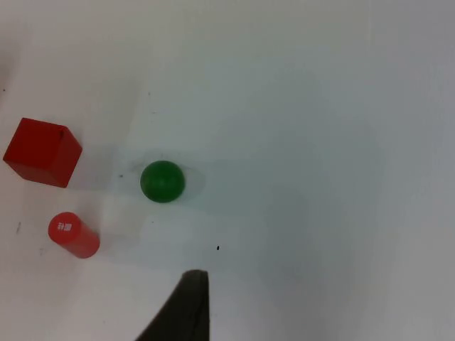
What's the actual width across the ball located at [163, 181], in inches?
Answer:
About 1.7 inches.
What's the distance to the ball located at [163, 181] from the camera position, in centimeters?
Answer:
About 42.0 centimeters.
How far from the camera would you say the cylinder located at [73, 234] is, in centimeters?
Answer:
About 37.7 centimeters.
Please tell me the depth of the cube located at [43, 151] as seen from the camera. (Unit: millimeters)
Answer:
About 422 millimeters.
